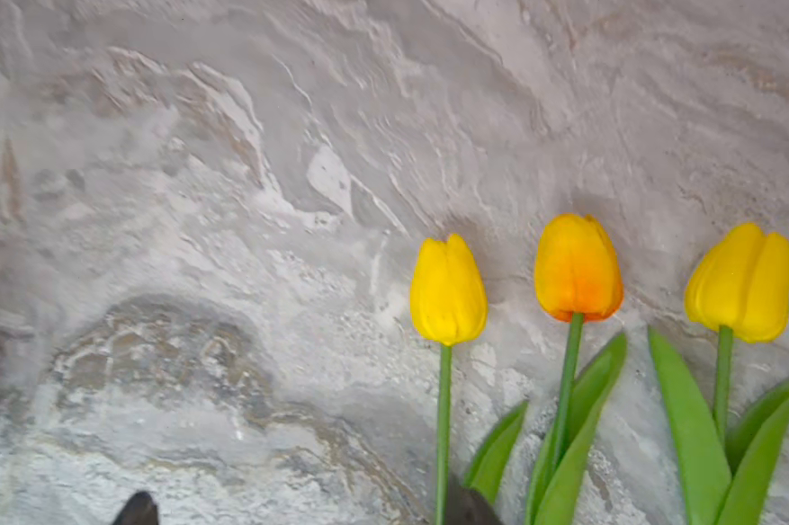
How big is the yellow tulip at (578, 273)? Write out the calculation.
Actual size ~ 3.9 cm
Edges: (578, 216), (578, 313)
Size in pixels = 313 - 216 = 97 px
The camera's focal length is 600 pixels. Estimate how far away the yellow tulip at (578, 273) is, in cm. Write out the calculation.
Depth = focal length * actual size / size in pixels = 600 * 3.9 / 97 = 24.1 cm
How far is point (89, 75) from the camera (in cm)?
35.9
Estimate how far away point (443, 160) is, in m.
0.31
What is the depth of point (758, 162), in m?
0.28
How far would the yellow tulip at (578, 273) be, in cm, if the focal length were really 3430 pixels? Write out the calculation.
Depth = focal length * actual size / size in pixels = 3430 * 3.9 / 97 = 137.9 cm
